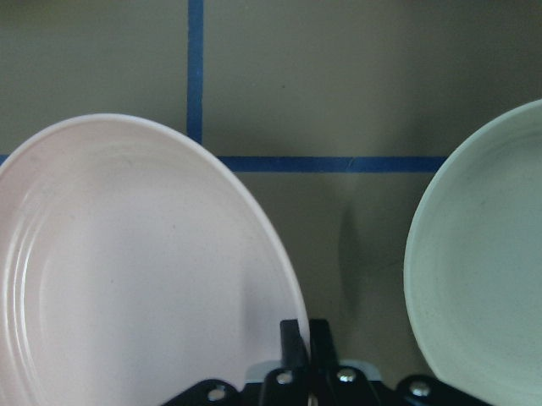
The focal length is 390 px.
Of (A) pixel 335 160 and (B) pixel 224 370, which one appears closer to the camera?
(B) pixel 224 370

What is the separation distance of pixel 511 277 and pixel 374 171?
10.6 centimetres

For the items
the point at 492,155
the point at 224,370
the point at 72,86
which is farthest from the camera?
the point at 72,86

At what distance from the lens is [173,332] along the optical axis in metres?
0.158

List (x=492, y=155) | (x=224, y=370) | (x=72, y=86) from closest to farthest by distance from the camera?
(x=224, y=370), (x=492, y=155), (x=72, y=86)

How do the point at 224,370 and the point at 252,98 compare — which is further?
the point at 252,98

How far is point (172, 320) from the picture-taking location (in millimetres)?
158

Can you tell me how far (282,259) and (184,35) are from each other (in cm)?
19.0

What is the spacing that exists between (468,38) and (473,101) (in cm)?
3.9

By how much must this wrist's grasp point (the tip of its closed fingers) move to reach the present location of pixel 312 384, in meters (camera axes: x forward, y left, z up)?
(-0.026, -0.001, -0.004)

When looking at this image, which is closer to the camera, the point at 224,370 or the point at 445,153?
the point at 224,370

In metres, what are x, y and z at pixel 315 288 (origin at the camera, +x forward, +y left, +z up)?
(0.252, -0.027, -0.054)

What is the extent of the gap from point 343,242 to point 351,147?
61 millimetres

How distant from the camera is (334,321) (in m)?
0.252

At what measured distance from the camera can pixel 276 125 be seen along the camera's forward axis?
25.1cm

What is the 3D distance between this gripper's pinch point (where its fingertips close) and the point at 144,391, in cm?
6.9

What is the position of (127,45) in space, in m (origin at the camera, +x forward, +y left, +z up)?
(0.253, 0.094, 0.103)

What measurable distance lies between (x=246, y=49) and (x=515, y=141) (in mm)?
173

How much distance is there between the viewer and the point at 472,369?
0.240 m

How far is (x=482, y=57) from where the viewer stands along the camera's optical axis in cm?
24.5

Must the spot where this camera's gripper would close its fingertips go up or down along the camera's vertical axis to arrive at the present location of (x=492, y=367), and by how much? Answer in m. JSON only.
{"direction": "down", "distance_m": 0.044}

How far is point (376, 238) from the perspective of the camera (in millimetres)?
250

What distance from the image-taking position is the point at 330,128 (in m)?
0.250

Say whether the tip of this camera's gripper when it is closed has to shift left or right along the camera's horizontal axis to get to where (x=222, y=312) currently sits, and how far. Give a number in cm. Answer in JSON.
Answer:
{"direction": "left", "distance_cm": 3.2}

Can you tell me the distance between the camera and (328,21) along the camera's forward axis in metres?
0.248

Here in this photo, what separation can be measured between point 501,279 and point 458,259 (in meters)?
0.030

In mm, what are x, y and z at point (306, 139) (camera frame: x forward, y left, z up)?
(250, -21, 42)
